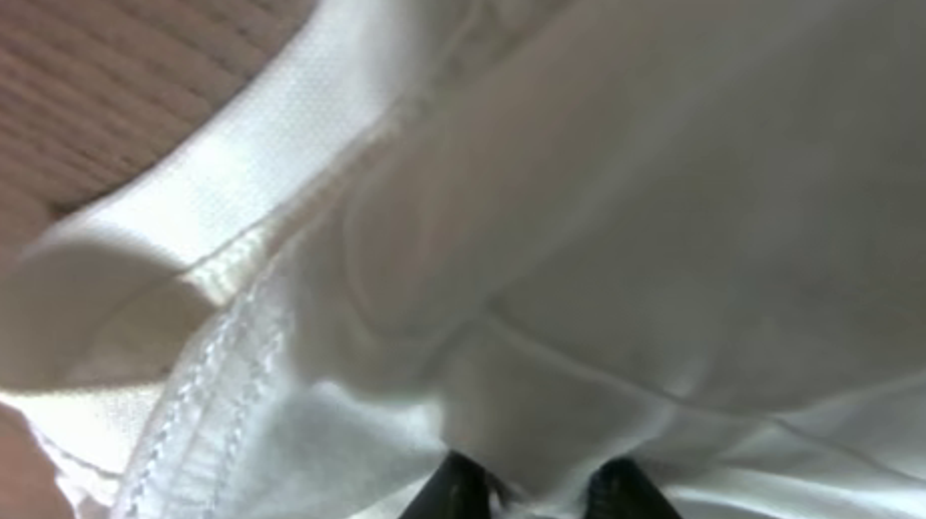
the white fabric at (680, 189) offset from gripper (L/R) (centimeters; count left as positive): -1.4
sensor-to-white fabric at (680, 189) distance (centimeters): 6.2
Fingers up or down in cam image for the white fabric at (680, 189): up
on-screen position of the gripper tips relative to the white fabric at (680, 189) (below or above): below
